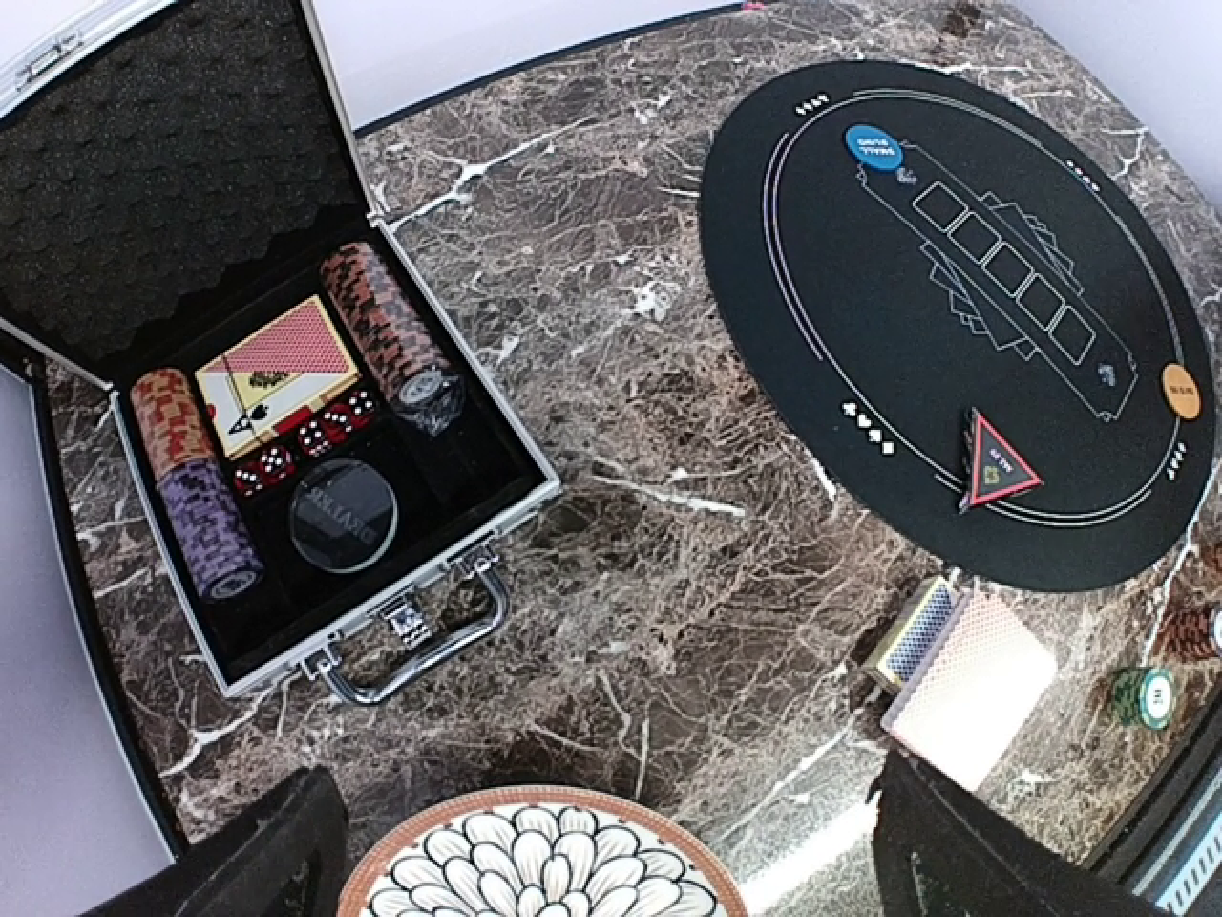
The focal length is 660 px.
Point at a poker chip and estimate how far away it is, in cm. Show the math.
Location: (417, 381)
Edges: (366, 356), (421, 319)
Size in the image = sqrt((421 - 366)**2 + (356 - 319)**2) = 66 px
True size ~ 3.6 cm
Depth = focal length * true size / size in the image = 660 * 3.6 / 66 = 36.0 cm
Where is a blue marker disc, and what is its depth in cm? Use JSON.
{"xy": [871, 144], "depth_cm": 44.9}
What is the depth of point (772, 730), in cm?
31.2
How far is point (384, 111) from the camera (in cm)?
46.2
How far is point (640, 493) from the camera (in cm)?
35.3
